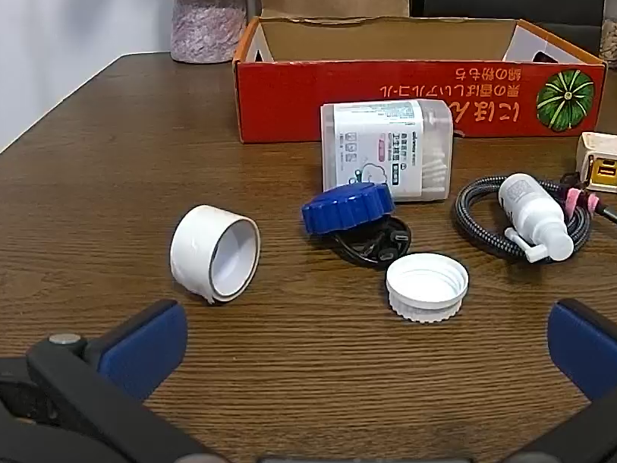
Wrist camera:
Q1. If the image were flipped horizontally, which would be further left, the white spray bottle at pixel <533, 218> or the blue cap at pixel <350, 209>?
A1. the white spray bottle

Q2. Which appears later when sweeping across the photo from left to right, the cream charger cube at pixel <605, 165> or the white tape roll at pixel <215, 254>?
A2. the cream charger cube

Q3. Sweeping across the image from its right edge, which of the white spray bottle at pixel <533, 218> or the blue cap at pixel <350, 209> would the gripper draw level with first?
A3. the white spray bottle

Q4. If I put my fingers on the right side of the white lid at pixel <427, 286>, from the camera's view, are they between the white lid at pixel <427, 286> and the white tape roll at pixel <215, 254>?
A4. no

